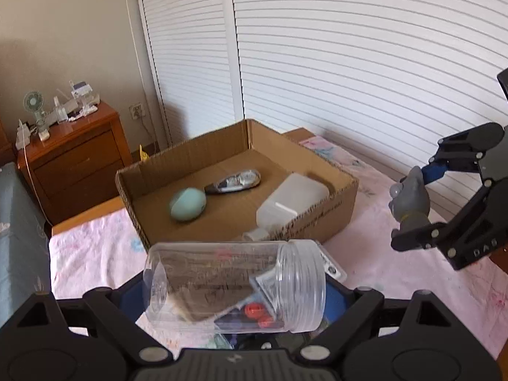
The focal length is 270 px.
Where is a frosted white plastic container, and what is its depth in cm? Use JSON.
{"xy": [297, 193], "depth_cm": 33.4}
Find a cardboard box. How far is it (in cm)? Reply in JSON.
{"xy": [199, 161], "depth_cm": 46.4}
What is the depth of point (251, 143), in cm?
50.0
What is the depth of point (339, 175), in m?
0.333
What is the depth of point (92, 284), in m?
0.327
